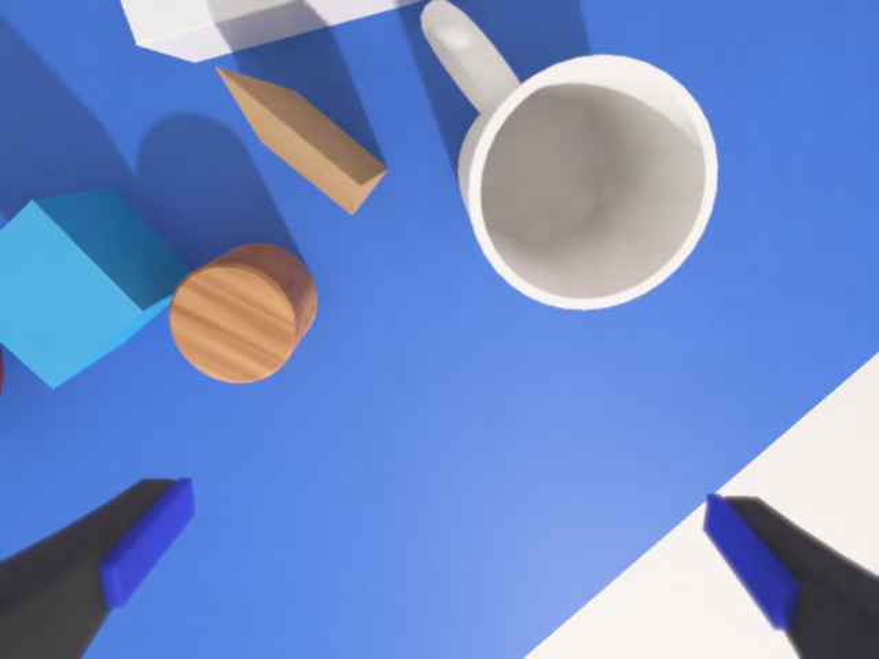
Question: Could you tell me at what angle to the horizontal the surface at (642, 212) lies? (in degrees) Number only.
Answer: 90

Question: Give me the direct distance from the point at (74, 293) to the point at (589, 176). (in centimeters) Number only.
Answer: 21.3

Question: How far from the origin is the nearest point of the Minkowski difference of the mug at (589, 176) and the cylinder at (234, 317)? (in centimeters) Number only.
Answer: 7.9

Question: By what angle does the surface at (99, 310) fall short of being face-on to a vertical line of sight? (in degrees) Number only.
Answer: 0

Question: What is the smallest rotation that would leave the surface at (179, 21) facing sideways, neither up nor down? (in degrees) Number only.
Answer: 90

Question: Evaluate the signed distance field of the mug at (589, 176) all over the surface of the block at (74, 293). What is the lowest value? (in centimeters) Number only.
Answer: 12.9

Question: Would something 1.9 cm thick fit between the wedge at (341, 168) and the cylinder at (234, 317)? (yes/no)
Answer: Yes.

